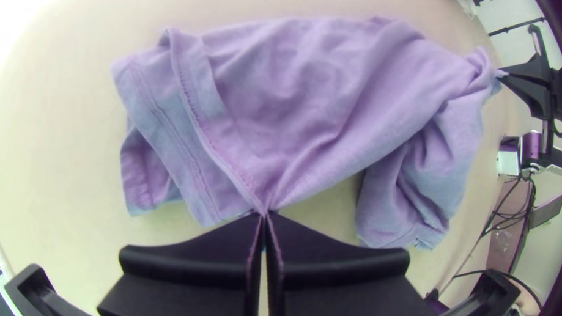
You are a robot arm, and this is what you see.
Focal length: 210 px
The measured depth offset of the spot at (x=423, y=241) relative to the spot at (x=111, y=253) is 31 millimeters.
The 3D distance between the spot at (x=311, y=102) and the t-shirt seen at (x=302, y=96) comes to 7 millimeters.
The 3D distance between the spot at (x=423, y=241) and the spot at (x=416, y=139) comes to 109 millimeters.
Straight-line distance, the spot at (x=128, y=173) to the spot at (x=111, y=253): 95 millimeters.
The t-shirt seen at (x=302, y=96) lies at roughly 129 millimeters from the camera.
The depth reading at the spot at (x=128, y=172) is 117 millimeters.
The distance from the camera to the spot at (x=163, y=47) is 117 millimeters.
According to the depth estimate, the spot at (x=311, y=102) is 129 millimeters from the camera.
